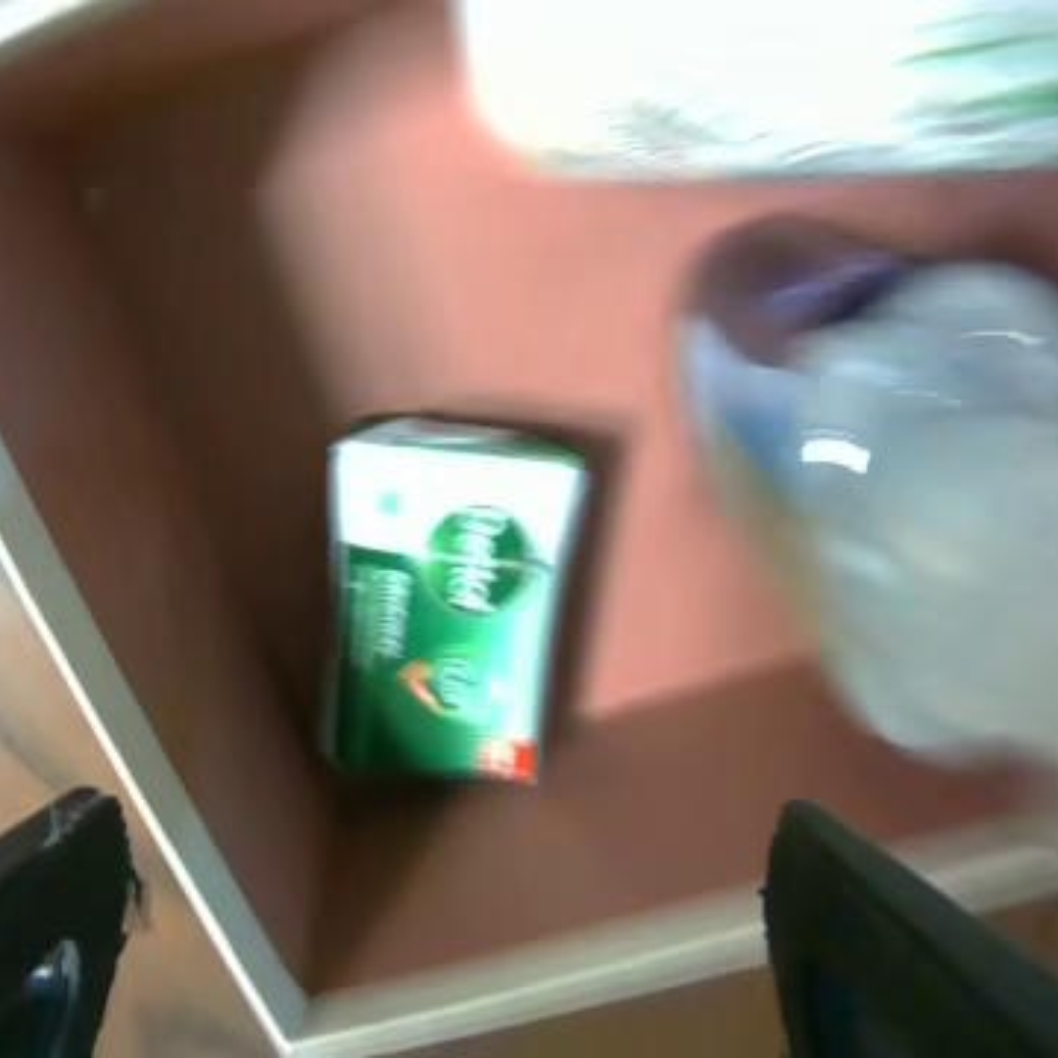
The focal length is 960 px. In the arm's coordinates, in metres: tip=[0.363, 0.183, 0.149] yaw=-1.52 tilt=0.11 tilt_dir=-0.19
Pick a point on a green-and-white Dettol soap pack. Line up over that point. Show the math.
Green-and-white Dettol soap pack: at (459, 495)
Going straight down, the gripper lands at: (423, 496)
Offset right in the image ≈ 0.008 m
Offset up in the image ≈ 0.001 m
Image right, in the arm's axes = (cos(yaw), sin(yaw)) = (cos(-1.52), sin(-1.52)) = (0.051, -0.999)
Image up, in the arm's axes = (-sin(yaw), cos(yaw)) = (0.999, 0.051)
Move = offset right × image right + offset up × image up = 0.008 × (0.051, -0.999) + 0.001 × (0.999, 0.051) = (0.001, -0.008) m
Target = tip + move = (0.363, 0.183) + (0.001, -0.008) = (0.364, 0.175) m
Length of the move = √(0.001² + (-0.008)²) = 0.008 m
Lined up before the move (within 0.02 m)? 0.008 < 0.02, so yes
